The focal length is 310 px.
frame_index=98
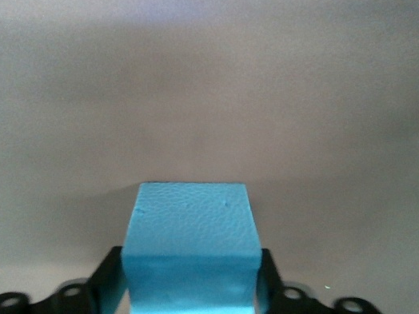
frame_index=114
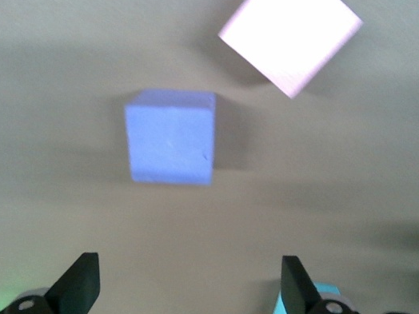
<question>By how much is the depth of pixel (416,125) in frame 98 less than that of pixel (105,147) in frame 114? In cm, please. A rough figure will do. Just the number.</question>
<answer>13</answer>
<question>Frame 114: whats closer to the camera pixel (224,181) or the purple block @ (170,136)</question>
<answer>purple block @ (170,136)</answer>
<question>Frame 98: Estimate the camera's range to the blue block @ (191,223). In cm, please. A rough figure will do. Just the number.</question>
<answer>14</answer>
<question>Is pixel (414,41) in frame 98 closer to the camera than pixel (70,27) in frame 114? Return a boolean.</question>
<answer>true</answer>
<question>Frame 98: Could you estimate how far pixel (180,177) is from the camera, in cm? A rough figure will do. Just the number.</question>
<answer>17</answer>
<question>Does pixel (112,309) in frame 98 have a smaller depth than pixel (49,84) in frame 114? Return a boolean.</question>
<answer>true</answer>
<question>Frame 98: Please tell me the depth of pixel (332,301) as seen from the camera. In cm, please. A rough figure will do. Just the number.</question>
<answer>23</answer>
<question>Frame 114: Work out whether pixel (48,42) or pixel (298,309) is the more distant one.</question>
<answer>pixel (48,42)</answer>
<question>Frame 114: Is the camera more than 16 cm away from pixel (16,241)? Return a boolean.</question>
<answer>true</answer>
